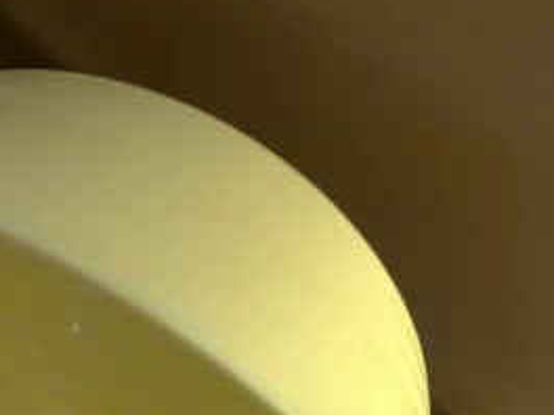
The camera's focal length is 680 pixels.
The small yellow bowl seen at 78,348 from the surface at 137,403, distance (centimeters)? Tell me briefly.
Answer: approx 1.6 cm
How far is the surface at 137,403 from where the picture was taken (centimeters)? Tell me briefly.
Answer: 14.3 cm, roughly.
In terms of distance from the camera, does the small yellow bowl seen at 78,348 exceed the surface at 164,202?
Answer: Yes
Now find how far the surface at 221,229 is from the surface at 139,185. Measure in centimeters. Tell me briefly.
Answer: My estimate is 1.0 cm.
So is the surface at 139,185 further from the camera than 3 cm, would you say?
Answer: Yes
Let me know whether the surface at 108,374 is farther from the camera than 20 cm.
Answer: No
i need the depth for the surface at 334,346
Measure in centimeters. Tell me briefly.
Answer: Estimated at 7.6 cm.
